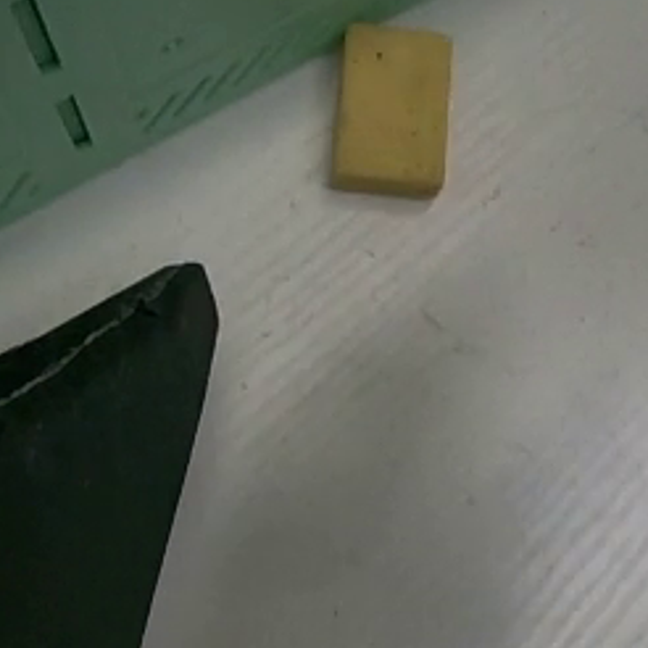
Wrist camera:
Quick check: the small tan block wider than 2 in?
no
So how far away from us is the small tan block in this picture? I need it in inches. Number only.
8.0
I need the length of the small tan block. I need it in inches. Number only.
1.3
